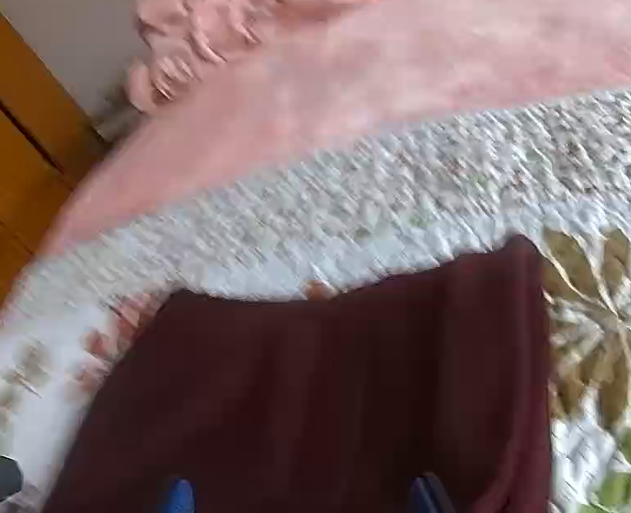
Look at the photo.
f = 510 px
**Range to the point at column 70, row 135?**
217.2 centimetres.

**How far does the point at column 70, row 305 lie from the point of view of this shot?**
60.9 centimetres.

**Give the pixel coordinates of the pants.**
column 343, row 419

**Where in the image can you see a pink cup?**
No pink cup visible.

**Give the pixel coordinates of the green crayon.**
Not in the image.

